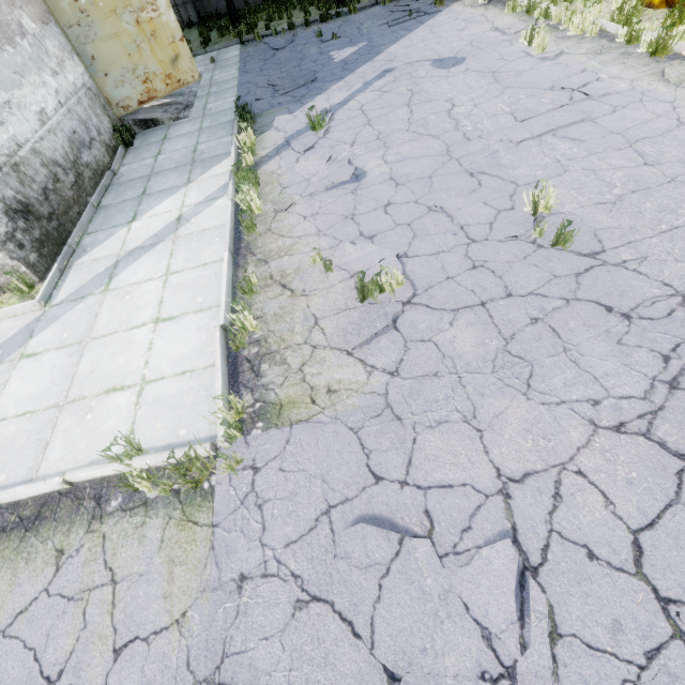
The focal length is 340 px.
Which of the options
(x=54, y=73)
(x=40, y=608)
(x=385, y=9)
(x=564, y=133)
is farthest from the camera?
(x=385, y=9)

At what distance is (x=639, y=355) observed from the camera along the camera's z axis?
314 centimetres

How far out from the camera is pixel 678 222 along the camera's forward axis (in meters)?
4.03

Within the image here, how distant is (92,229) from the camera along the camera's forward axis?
263 inches

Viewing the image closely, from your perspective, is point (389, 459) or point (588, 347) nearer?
point (389, 459)

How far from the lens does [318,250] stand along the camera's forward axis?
467 centimetres

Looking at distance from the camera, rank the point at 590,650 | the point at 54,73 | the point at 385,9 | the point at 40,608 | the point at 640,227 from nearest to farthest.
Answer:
the point at 590,650 < the point at 40,608 < the point at 640,227 < the point at 54,73 < the point at 385,9

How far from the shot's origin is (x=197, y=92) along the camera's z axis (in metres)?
11.2

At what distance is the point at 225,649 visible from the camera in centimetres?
241

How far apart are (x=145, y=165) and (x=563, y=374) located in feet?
31.5

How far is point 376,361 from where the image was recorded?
363cm

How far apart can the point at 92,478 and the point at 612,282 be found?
5.76m

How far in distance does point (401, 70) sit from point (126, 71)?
290 inches

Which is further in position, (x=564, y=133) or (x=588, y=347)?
(x=564, y=133)

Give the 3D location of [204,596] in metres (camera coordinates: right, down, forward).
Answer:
(-1.06, 1.95, 2.63)

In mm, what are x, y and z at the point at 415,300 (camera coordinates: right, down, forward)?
(866, -500, 4047)

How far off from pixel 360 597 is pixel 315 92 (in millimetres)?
10803

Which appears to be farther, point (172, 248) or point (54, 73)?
point (54, 73)

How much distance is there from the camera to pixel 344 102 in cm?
830

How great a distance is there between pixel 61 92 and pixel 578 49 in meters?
11.4

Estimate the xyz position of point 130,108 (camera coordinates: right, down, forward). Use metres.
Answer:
(-5.98, -6.58, 9.64)

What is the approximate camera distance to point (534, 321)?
3.57 metres

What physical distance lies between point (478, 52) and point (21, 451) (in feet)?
39.4
